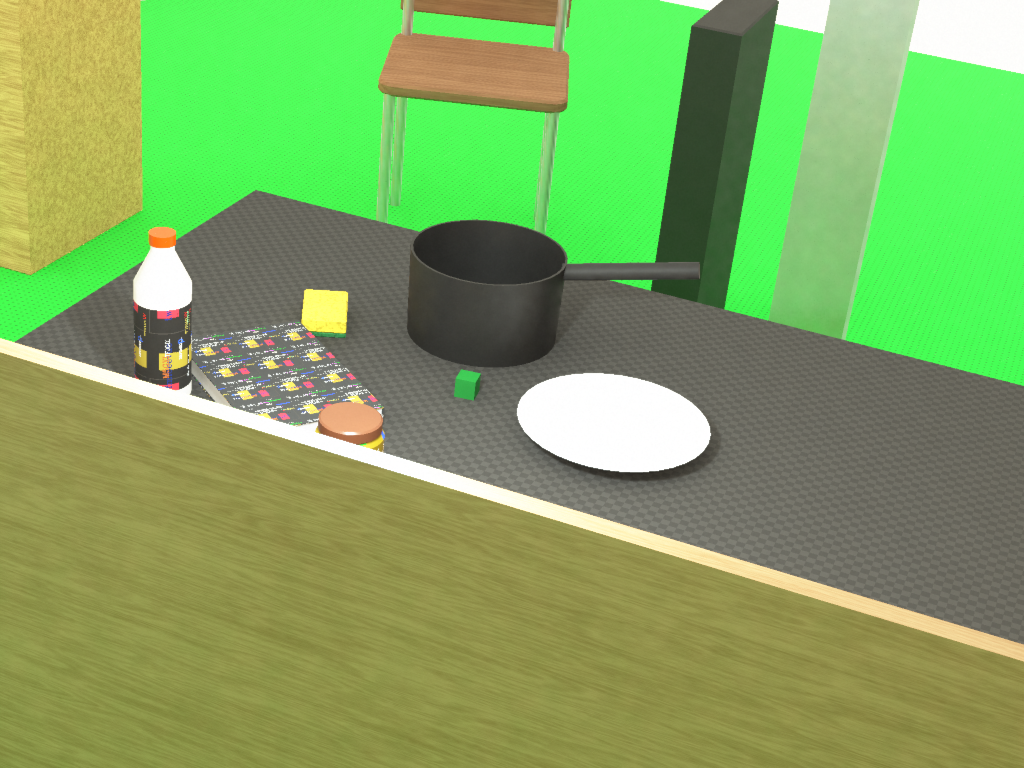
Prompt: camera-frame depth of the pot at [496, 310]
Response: Approximately 2.01 m.

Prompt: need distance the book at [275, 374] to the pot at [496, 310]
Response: Roughly 0.28 m.

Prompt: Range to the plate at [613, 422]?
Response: Roughly 1.95 m.

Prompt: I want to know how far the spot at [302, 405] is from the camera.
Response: Around 1.87 m.

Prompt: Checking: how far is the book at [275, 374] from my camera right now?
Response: About 1.93 m from the camera.

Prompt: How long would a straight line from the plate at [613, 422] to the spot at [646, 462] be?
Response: About 0.10 m apart.

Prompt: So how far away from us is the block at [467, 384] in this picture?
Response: Depth: 1.96 m.

